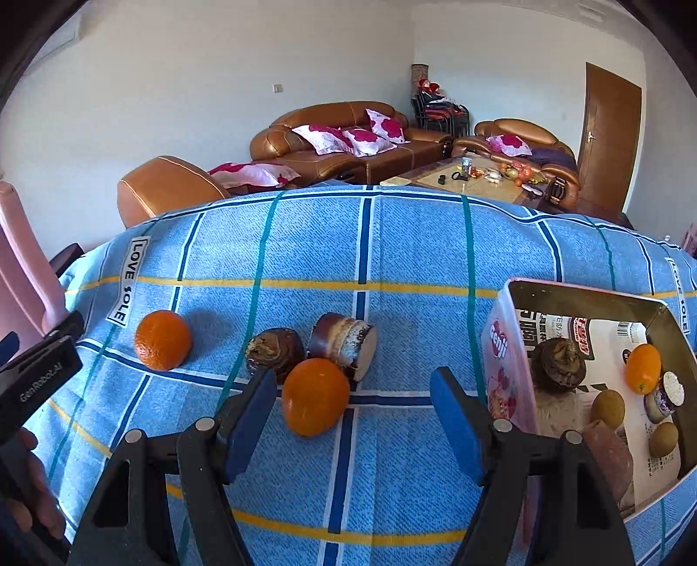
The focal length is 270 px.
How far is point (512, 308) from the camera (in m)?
0.123
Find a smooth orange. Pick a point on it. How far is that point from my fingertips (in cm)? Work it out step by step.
Where the fingertips would meet: pixel (353, 373), depth ≈ 12.9 cm
Smooth orange: pixel (316, 394), depth ≈ 12.1 cm
Forward = object depth − fingertip depth = 12.1 − 12.9 = -0.8 cm
Right of the fingertips ≈ -1.8 cm
Down from the fingertips ≈ 0.8 cm
Distance = √(forward² + right² + down²) = √((-0.8)² + (-1.8)² + 0.8²) = 2.1 cm
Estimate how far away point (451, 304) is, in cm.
17.9
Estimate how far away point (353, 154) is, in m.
1.927
